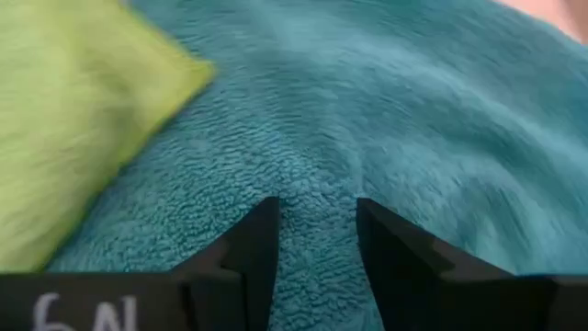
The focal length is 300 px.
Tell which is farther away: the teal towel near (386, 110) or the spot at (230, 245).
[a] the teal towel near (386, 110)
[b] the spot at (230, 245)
a
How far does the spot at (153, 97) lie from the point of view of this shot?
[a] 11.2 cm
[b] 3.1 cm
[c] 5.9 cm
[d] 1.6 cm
a
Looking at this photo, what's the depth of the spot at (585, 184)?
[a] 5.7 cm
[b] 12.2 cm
b
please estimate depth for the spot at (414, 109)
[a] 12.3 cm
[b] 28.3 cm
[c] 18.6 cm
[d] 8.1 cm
a
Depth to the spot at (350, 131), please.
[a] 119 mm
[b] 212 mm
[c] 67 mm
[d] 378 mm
a
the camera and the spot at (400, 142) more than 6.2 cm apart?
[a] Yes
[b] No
a
